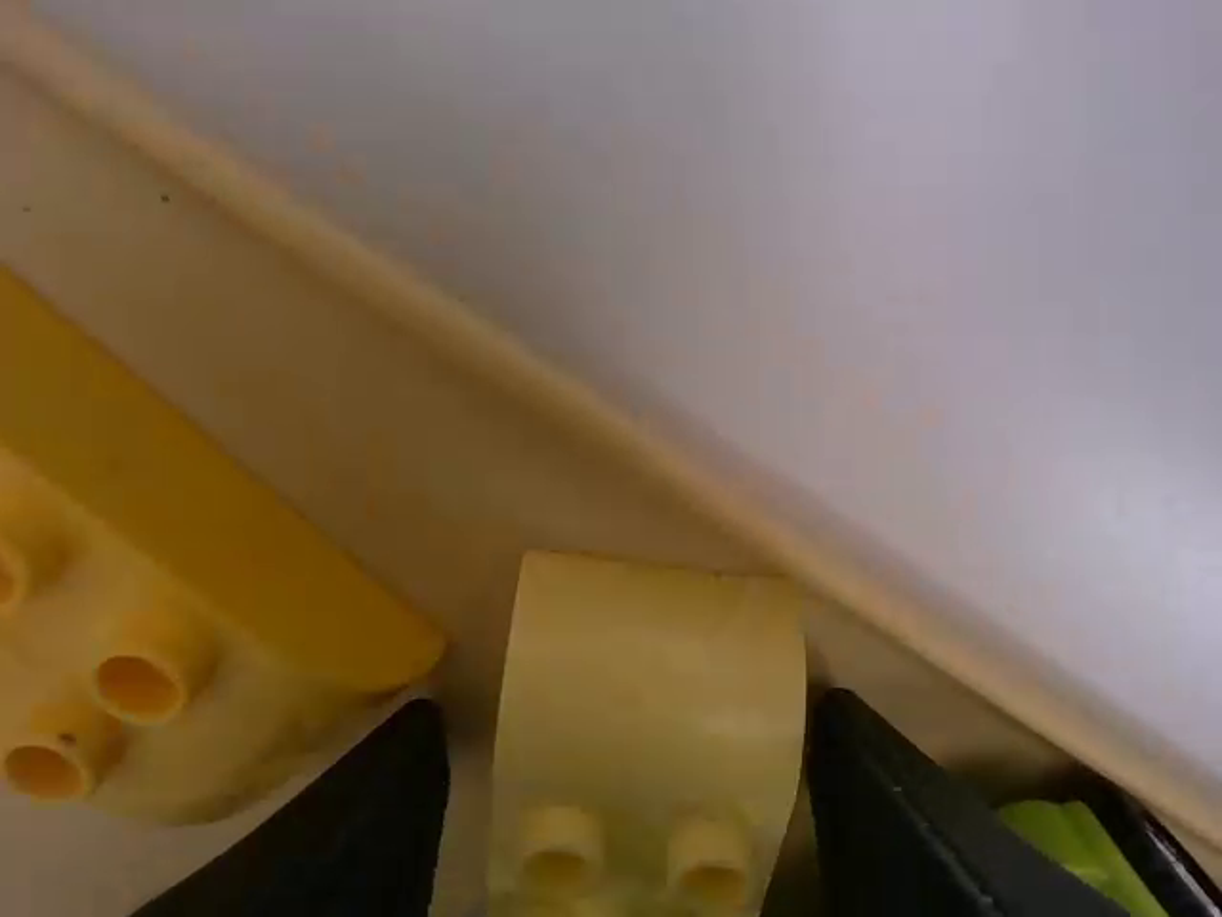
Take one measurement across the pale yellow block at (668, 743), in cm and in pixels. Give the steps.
Physical size: about 3.1 cm
Opposite edges: (497, 733), (802, 752)
Apparent size = sqrt((802 - 497)^2 + (752 - 733)^2) = 306 px
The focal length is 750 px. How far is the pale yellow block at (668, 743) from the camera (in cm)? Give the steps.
Distance = focal length * physical size / apparent size = 750 * 3.1 / 306 = 7.6 cm
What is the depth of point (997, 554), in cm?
9.2
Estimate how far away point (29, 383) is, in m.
0.070
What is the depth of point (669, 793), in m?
0.074
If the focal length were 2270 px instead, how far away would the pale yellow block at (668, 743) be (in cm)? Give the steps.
Distance = focal length * physical size / apparent size = 2270 * 3.1 / 306 = 23.0 cm
